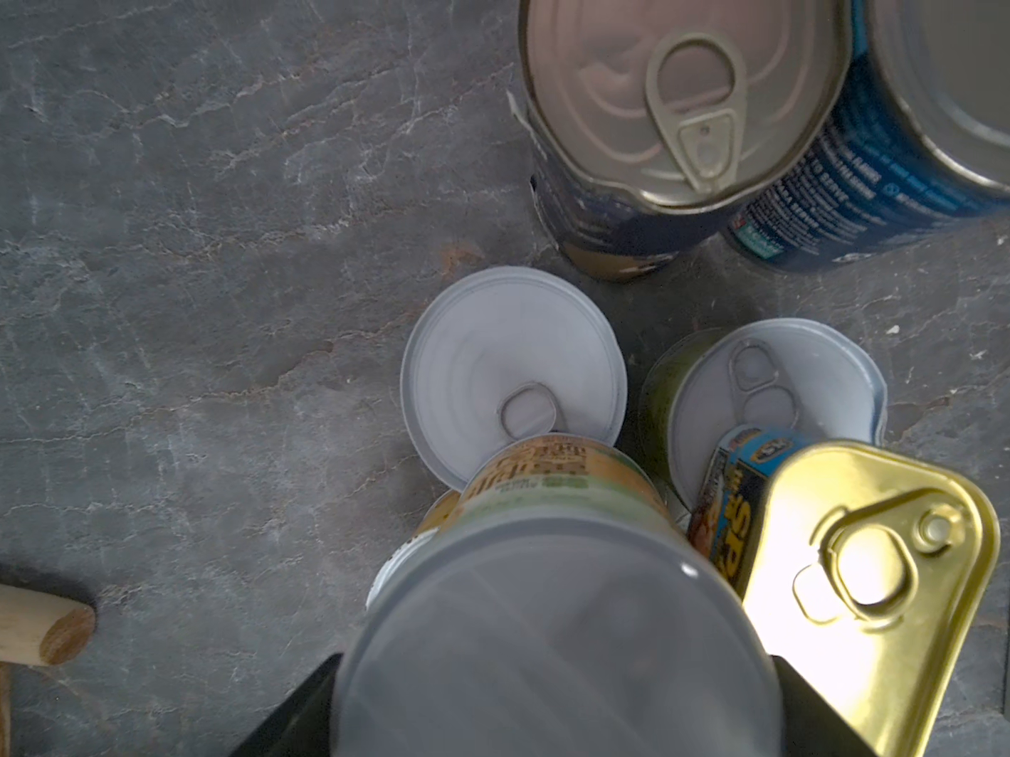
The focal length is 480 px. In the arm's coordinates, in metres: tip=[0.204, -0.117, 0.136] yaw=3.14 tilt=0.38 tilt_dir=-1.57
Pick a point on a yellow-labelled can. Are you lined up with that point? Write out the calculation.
Yellow-labelled can: pixel (551, 592)
Where the gripper would land: (548, 688)
Gap right in the image ≈ 0.001 m
Gap up in the image ≈ 0.029 m
Image right, in the arm's axes = (cos(yaw), sin(yaw)) = (cos(3.14), sin(3.14)) = (-1.000, 0.002)
Image up, in the arm's axes = (-sin(yaw), cos(yaw)) = (-0.002, -1.000)
Move = gap right * image right + gap up * image up = 0.001 * (-1.000, 0.002) + 0.029 * (-0.002, -1.000) = (-0.001, -0.029) m
New position = tip + move = (0.204, -0.117) + (-0.001, -0.029) = (0.203, -0.146) m
Distance to move = sqrt((-0.001)^2 + (-0.029)^2) = 0.029 m
Lined up (within 0.02 m)? 0.029 >= 0.02, so no
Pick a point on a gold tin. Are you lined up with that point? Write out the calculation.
Gold tin: pixel (872, 585)
Where the gripper would land: (548, 688)
Gap right in the image ≈ 0.077 m
Gap up in the image ≈ 0.011 m
Image right, in the arm's axes = (cos(yaw), sin(yaw)) = (cos(3.14), sin(3.14)) = (-1.000, 0.002)
Image up, in the arm's axes = (-sin(yaw), cos(yaw)) = (-0.002, -1.000)
Move = gap right * image right + gap up * image up = 0.077 * (-1.000, 0.002) + 0.011 * (-0.002, -1.000) = (-0.077, -0.011) m
New position = tip + move = (0.204, -0.117) + (-0.077, -0.011) = (0.127, -0.128) m
Distance to move = sqrt((-0.077)^2 + (-0.011)^2) = 0.078 m
Lined up (within 0.02 m)? 0.078 >= 0.02, so no
